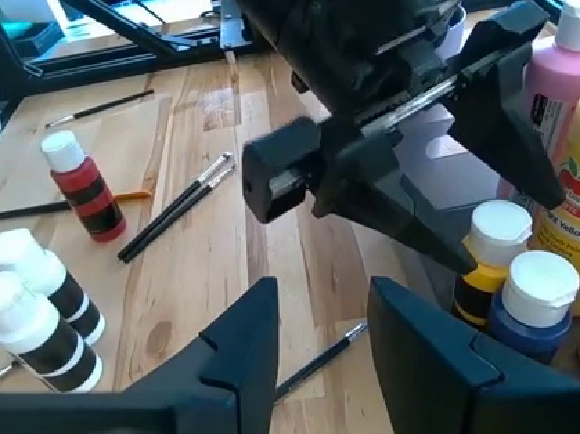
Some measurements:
Getting the white cap @ (541, 286) to the small red paint bottle means moving it which way on screen, right or left?
[1] right
[2] left

2

Is the small red paint bottle narrow enough for a 0.018 m grip?
[1] Yes
[2] No

2

compared to the white cap @ (541, 286), is the small red paint bottle farther from or closer to the camera?
[1] farther
[2] closer

1

To get the white cap @ (541, 286) to the small red paint bottle, which way does it have to go in the frame: down or up?
[1] up
[2] down

1

